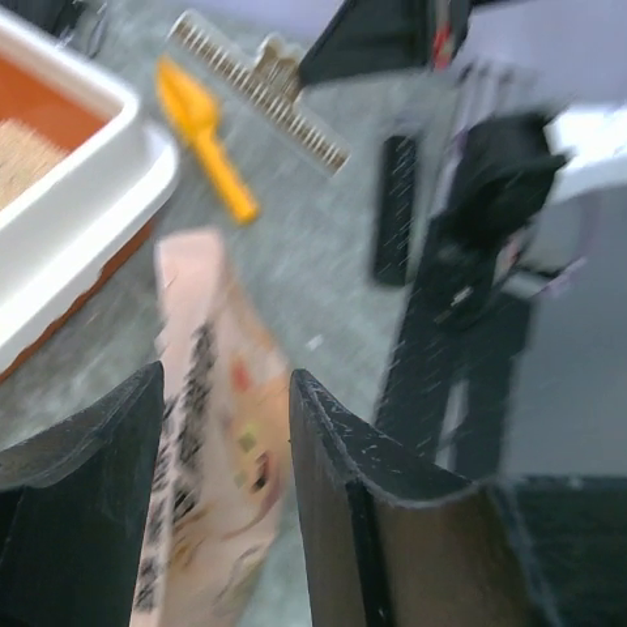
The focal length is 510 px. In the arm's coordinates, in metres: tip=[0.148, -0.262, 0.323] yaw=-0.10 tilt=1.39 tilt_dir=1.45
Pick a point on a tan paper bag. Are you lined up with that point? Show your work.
Tan paper bag: pixel (224, 469)
Going straight down, the gripper lands at: (218, 482)
Error right in the picture: about 0.003 m
Error up in the picture: about 0.009 m
Picture right, in the arm's axes = (cos(yaw), sin(yaw)) = (cos(-0.10), sin(-0.10)) = (0.995, -0.100)
Picture up, in the arm's axes = (-sin(yaw), cos(yaw)) = (0.100, 0.995)
Move = error right * picture right + error up * picture up = 0.003 * (0.995, -0.100) + 0.009 * (0.100, 0.995) = (0.004, 0.009) m
Target = tip + move = (0.148, -0.262) + (0.004, 0.009) = (0.152, -0.253) m
Distance to move = sqrt(0.004^2 + 0.009^2) = 0.010 m
Lined up (within 0.02 m)? 0.010 < 0.02, so yes
